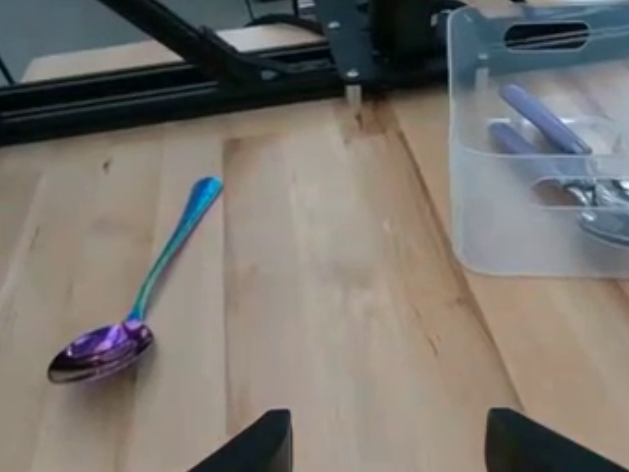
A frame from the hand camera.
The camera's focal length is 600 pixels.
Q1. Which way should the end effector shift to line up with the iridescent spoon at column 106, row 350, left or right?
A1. left

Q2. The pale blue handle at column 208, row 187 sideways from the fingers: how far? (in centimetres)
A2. Looks like 10.5 cm left.

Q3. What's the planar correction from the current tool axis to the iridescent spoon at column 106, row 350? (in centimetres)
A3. Move the gripper 12.9 cm left and 6.1 cm down.

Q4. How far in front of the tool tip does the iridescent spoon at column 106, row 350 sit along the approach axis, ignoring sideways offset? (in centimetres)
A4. The iridescent spoon at column 106, row 350: 18.2 cm.

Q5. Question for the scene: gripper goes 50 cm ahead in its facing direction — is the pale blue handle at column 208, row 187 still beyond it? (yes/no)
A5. No.

